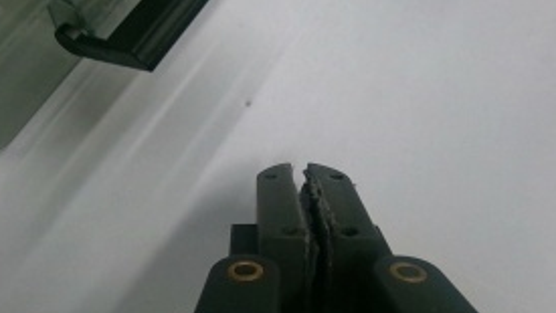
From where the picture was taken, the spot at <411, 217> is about 12.8 centimetres away.
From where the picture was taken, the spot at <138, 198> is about 11.0 centimetres away.
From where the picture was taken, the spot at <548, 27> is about 16.7 centimetres away.
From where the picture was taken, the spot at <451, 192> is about 13.4 centimetres away.
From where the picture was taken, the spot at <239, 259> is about 7.1 centimetres away.
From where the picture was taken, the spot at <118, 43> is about 8.4 centimetres away.
